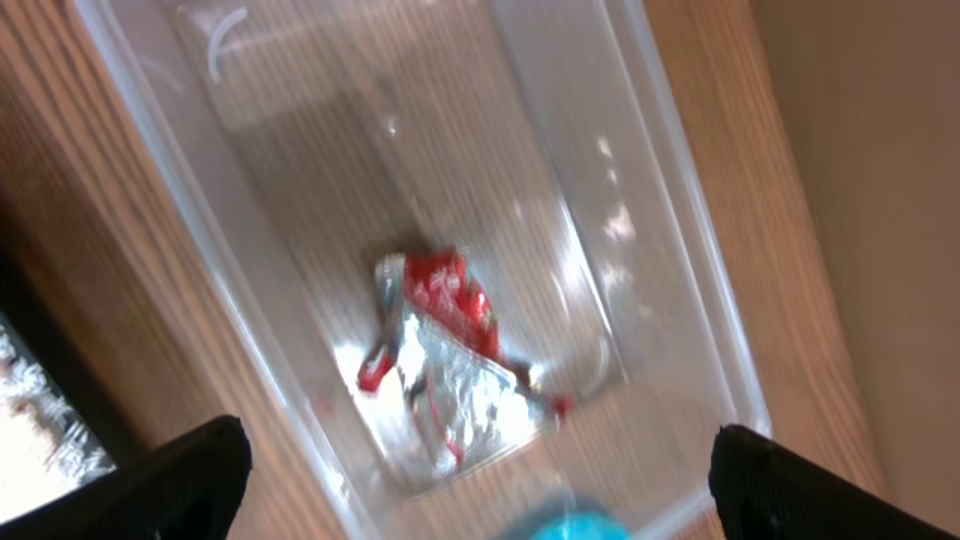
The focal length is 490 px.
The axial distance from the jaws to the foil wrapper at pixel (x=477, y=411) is 6.0 inches.
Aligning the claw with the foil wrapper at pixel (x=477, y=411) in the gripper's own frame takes 0.1 inches left and 5.1 inches down.
